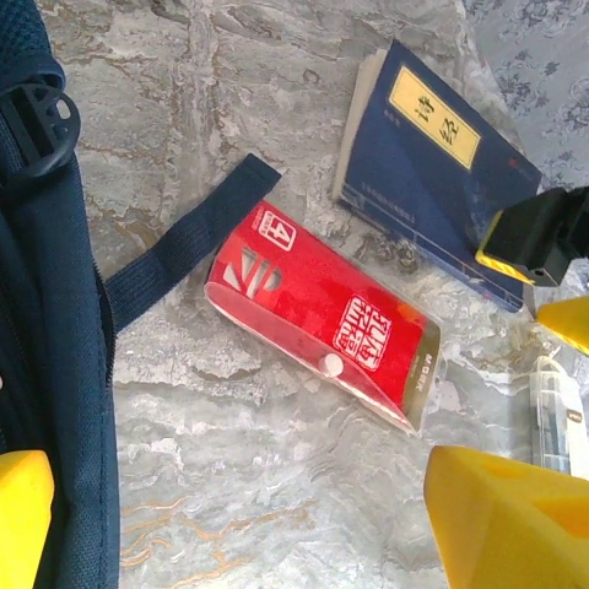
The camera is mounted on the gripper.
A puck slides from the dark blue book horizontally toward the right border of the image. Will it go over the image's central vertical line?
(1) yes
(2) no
2
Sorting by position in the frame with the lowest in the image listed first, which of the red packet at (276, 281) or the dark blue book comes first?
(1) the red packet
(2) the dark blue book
1
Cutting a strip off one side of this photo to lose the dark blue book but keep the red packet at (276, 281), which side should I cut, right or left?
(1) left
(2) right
2
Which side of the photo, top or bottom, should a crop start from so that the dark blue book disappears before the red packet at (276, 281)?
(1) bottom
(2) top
2
